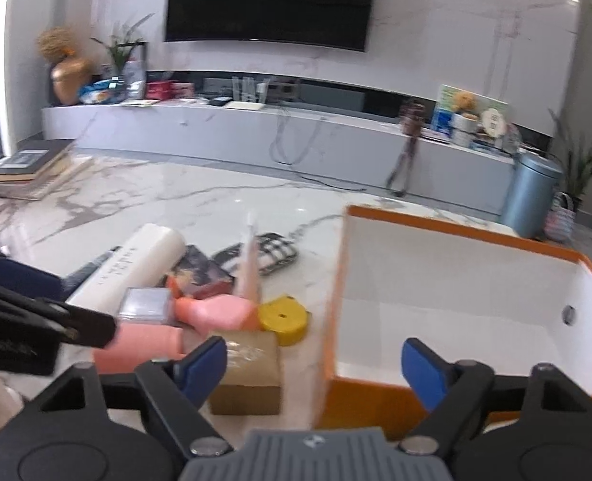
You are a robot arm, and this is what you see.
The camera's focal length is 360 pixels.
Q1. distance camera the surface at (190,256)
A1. 414mm.

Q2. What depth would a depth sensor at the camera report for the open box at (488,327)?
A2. 372mm.

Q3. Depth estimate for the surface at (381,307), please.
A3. 390mm.

